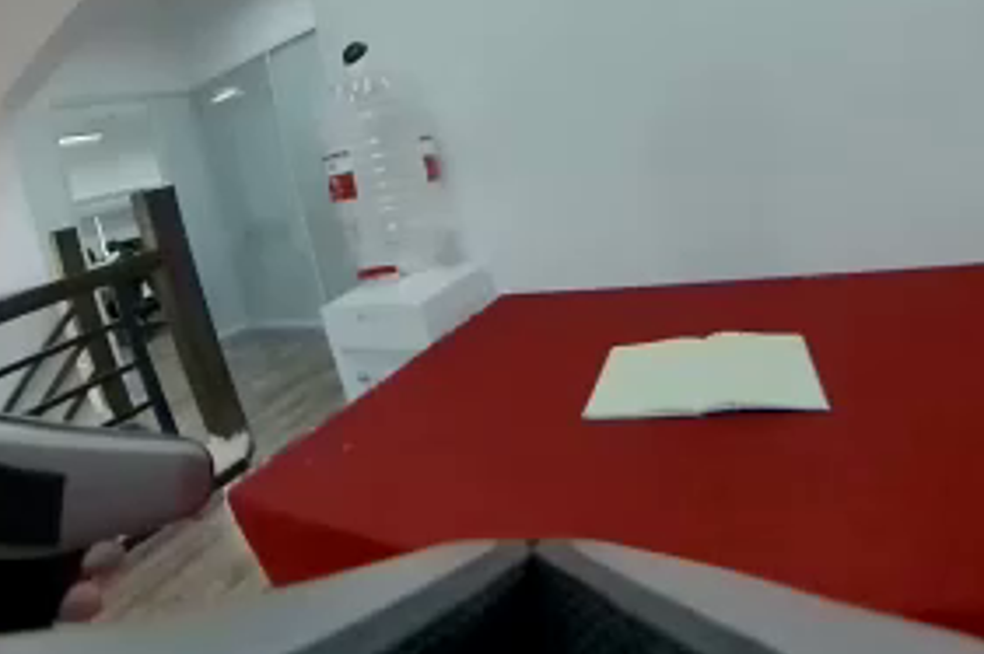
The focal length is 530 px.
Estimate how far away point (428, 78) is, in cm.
123.3
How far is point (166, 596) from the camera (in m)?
1.562
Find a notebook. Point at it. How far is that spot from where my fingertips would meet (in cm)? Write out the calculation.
Where the fingertips would meet: at (487, 529), depth ≈ 10.7 cm
Notebook: at (712, 379), depth ≈ 67.3 cm
Ahead = object depth − fingertip depth = 67.3 − 10.7 = 56.6 cm
Right of the fingertips ≈ 26.1 cm
Down from the fingertips ≈ 7.8 cm
Total distance = √(ahead² + right² + down²) = √(56.6² + 26.1² + 7.8²) = 62.8 cm
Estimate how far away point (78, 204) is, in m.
4.081
